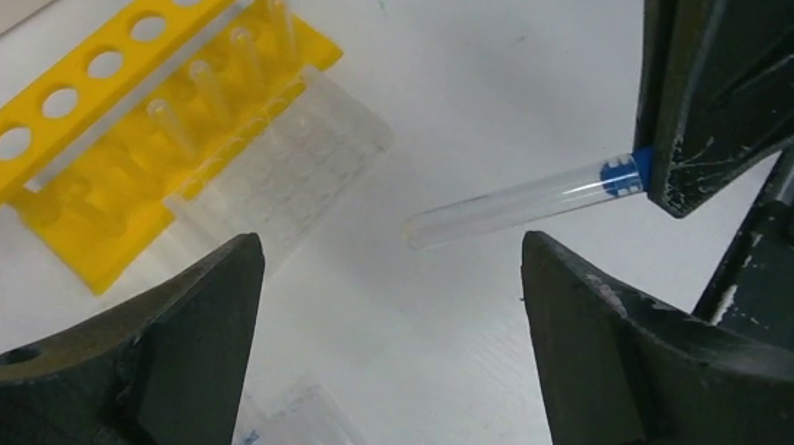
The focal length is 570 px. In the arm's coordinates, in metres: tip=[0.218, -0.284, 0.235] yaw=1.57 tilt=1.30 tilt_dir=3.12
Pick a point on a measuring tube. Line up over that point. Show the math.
Measuring tube: pixel (622, 176)
Going straight down, the gripper lands at: (374, 343)
Offset right in the image ~ 0.071 m
Offset up in the image ~ 0.023 m
Image right, in the arm's axes = (cos(yaw), sin(yaw)) = (cos(1.57), sin(1.57)) = (0.001, 1.000)
Image up, in the arm's axes = (-sin(yaw), cos(yaw)) = (-1.000, 0.001)
Move = offset right * image right + offset up * image up = 0.071 * (0.001, 1.000) + 0.023 * (-1.000, 0.001) = (-0.023, 0.071) m
Goal = tip + move = (0.218, -0.284) + (-0.023, 0.071) = (0.195, -0.213) m
Length of the move = sqrt((-0.023)**2 + 0.071**2) = 0.075 m
Lined up already (within 0.02 m)? 0.075 >= 0.02, so no
